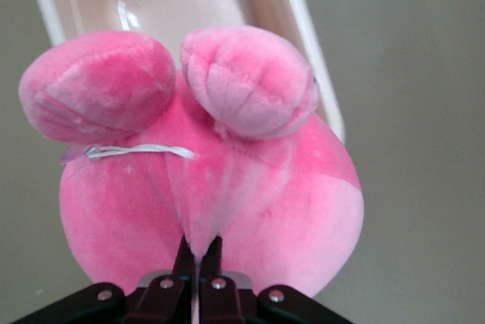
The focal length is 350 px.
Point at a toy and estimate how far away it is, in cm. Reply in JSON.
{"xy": [221, 143], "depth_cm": 16.7}
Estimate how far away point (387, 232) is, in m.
0.473
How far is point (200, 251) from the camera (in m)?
0.145
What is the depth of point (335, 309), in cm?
48.2
